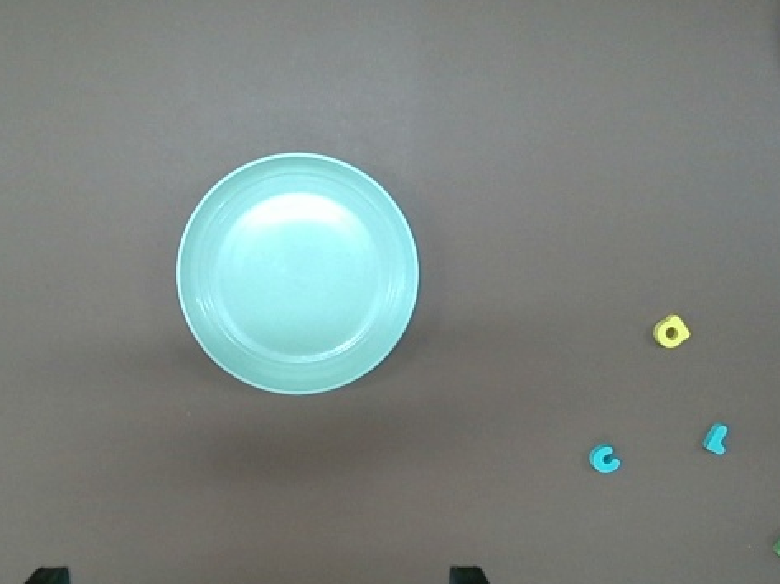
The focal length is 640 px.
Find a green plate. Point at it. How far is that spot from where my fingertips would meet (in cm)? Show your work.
Where the fingertips would meet: pixel (261, 580), depth ≈ 16.4 cm
Green plate: pixel (299, 256), depth ≈ 53.8 cm
Forward = object depth - fingertip depth = 53.8 - 16.4 = 37.4 cm
Right of the fingertips ≈ 0.8 cm
Down from the fingertips ≈ -13.1 cm
Total distance = √(forward² + right² + down²) = √(37.4² + 0.8² + (-13.1)²) = 39.6 cm
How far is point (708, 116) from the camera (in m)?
0.521
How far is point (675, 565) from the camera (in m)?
0.594
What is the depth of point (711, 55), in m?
0.512
